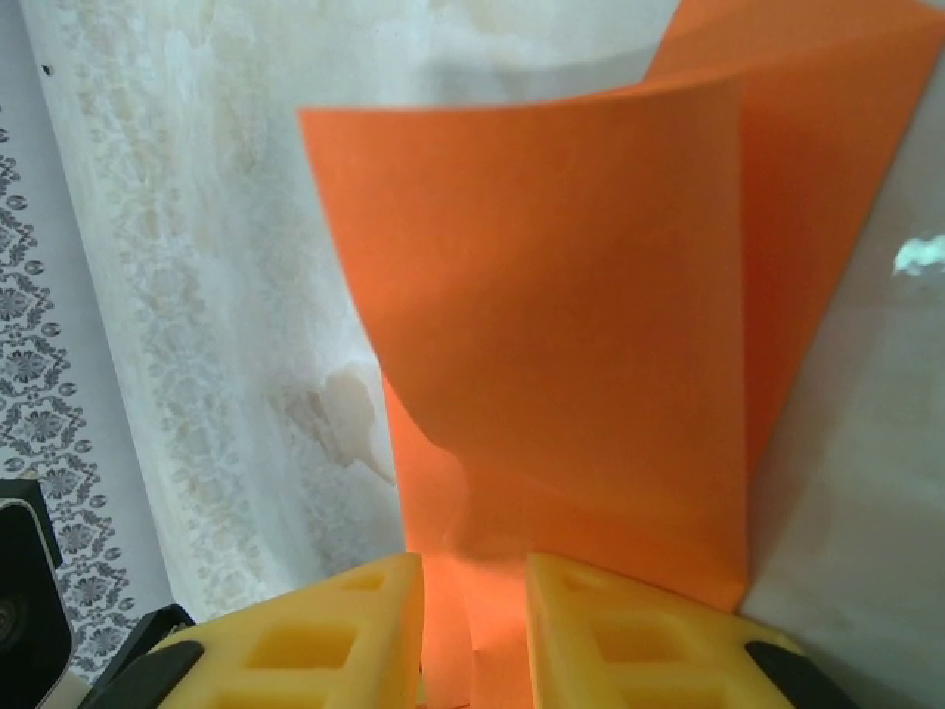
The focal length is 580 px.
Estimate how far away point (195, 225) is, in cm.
21.8
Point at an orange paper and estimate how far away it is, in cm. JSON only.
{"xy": [592, 279], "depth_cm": 7.0}
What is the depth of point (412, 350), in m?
0.10
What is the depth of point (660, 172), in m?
0.06
